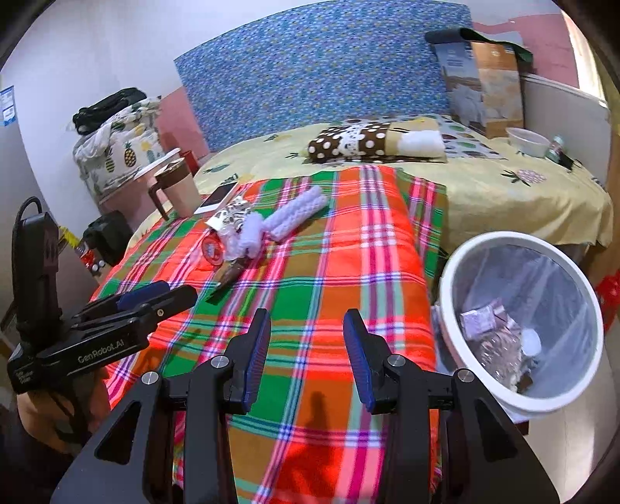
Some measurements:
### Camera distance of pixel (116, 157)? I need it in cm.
About 83.5 centimeters from the camera.

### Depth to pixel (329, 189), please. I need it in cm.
Close to 42.7 centimeters.

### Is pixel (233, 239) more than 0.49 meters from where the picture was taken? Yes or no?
no

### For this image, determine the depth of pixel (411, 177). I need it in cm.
Roughly 50.4 centimeters.

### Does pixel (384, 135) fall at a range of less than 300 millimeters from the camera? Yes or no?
no

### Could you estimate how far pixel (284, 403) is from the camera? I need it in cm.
16.9 centimeters or so.

